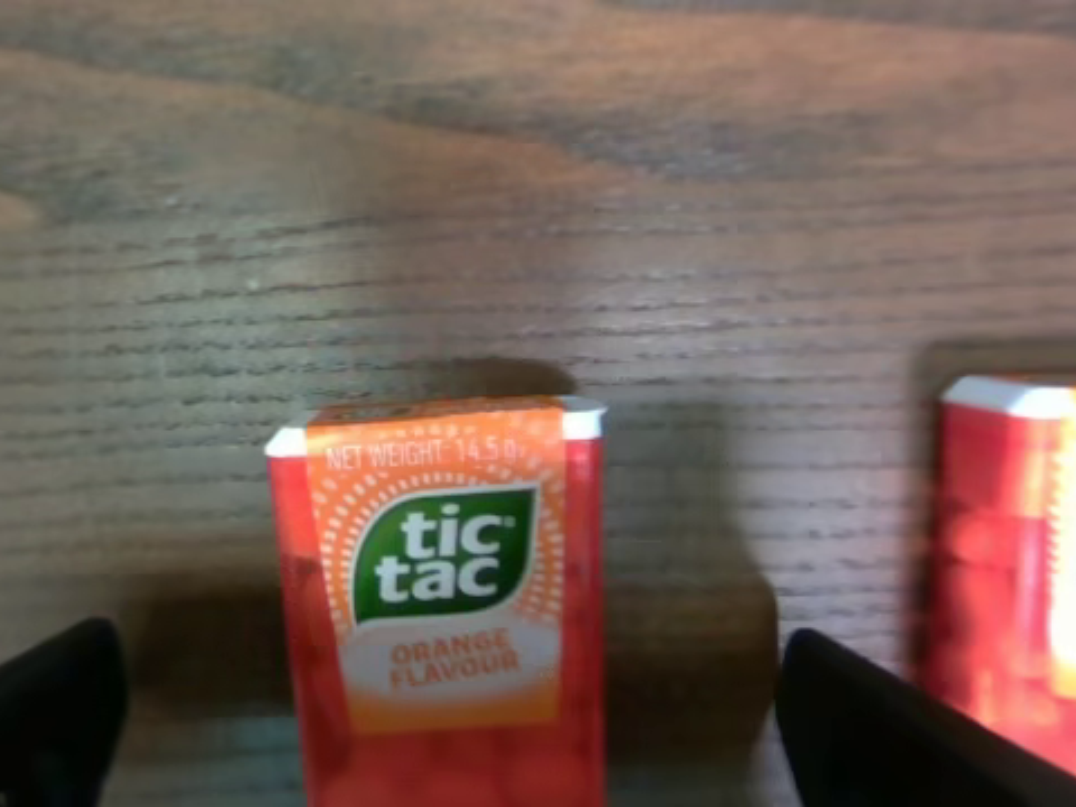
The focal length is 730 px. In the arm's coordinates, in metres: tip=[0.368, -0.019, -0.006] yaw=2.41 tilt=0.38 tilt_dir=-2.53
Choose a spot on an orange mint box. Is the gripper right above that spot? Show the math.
Orange mint box: pixel (438, 492)
Going straight down, the gripper lands at: (436, 674)
Gap right in the image ~ -0.001 m
Gap up in the image ~ 0.028 m
Image right, in the arm's axes = (cos(yaw), sin(yaw)) = (cos(2.41), sin(2.41)) = (-0.744, 0.668)
Image up, in the arm's axes = (-sin(yaw), cos(yaw)) = (-0.668, -0.744)
Move = gap right * image right + gap up * image up = -0.001 * (-0.744, 0.668) + 0.028 * (-0.668, -0.744) = (-0.018, -0.021) m
New position = tip + move = (0.368, -0.019) + (-0.018, -0.021) = (0.350, -0.040) m
Distance to move = sqrt((-0.018)**2 + (-0.021)**2) = 0.028 m
Lined up (within 0.02 m)? 0.028 >= 0.02, so no
